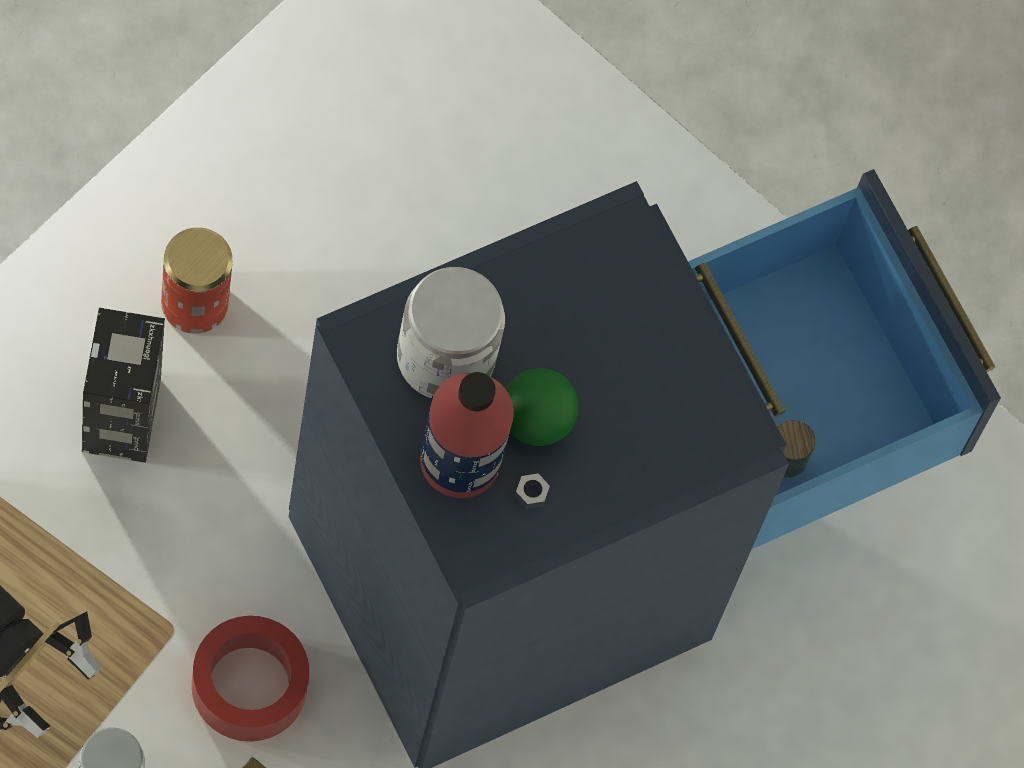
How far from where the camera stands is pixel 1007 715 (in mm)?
4566

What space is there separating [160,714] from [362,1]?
0.776 metres

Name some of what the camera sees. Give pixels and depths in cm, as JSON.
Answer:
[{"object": "box", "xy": [122, 384], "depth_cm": 442.4}, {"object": "jar", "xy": [449, 328], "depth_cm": 398.2}]

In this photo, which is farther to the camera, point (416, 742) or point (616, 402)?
point (416, 742)

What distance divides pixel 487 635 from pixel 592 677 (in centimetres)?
35.6

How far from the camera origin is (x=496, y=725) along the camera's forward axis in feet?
14.639

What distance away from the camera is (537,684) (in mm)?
4390

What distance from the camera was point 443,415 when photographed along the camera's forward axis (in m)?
3.930

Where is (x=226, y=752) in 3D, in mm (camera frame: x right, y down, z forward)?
(-271, 350, 4481)

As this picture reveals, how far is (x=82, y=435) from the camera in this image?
4.527 meters

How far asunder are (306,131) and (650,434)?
0.765 m

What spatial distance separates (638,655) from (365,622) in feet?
0.868

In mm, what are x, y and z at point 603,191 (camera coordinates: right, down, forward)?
(91, -192, 4719)

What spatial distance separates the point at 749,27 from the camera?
18.824 ft

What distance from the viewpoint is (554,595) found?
411.6 centimetres

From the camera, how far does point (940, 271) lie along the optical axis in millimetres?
4438

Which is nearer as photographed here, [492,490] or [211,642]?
[492,490]
